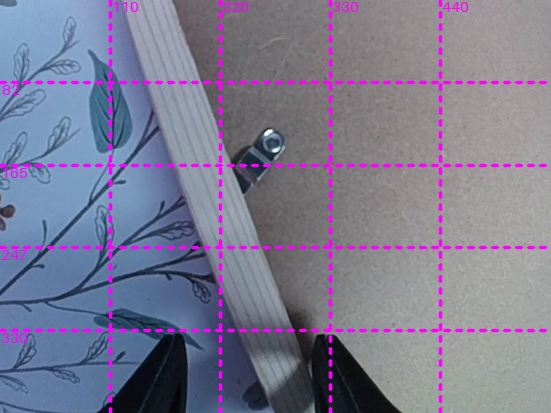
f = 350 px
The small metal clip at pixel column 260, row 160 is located 5.7 centimeters from the end effector's fingertips.
